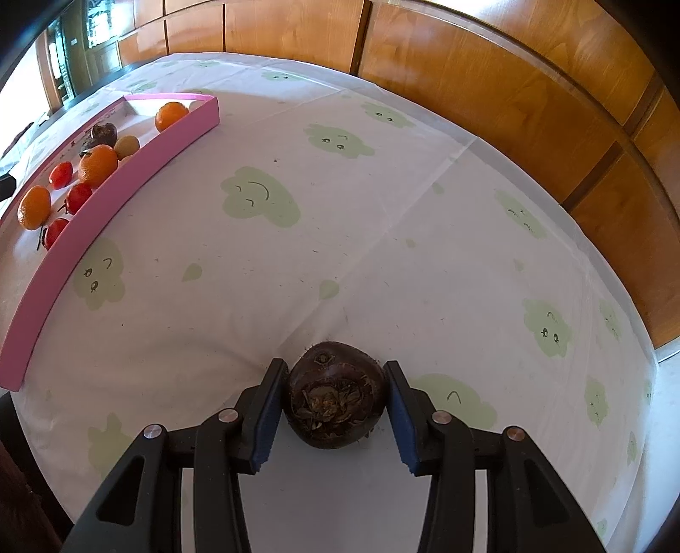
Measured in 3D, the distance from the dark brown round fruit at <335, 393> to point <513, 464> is 2.7 inches.
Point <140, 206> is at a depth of 5.6 inches.
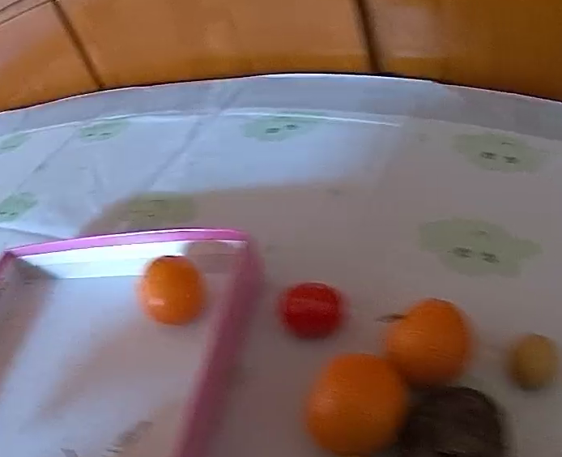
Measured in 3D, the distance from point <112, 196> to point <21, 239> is 3.5 inches.
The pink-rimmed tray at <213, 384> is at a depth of 8.0 inches.
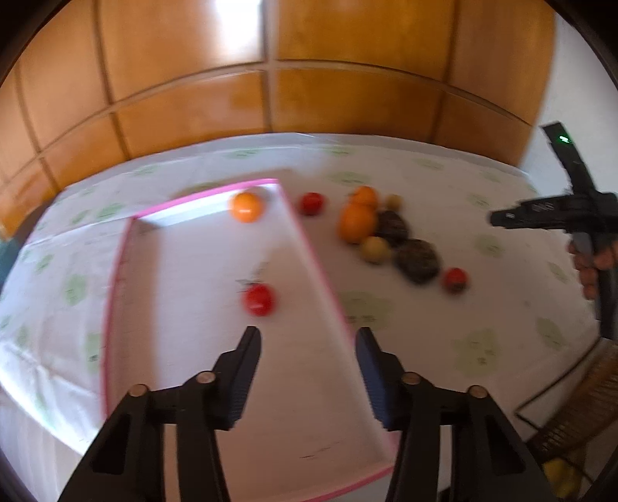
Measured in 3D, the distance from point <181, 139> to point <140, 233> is 12.7 inches.
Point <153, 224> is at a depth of 9.5 inches.
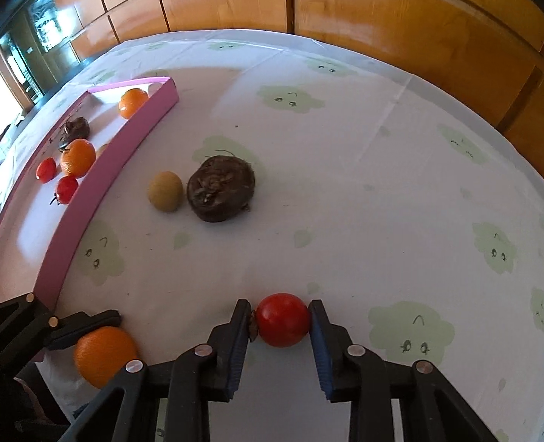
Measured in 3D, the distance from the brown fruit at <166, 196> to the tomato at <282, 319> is 4.1 inches.
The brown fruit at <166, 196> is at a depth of 5.5 inches.
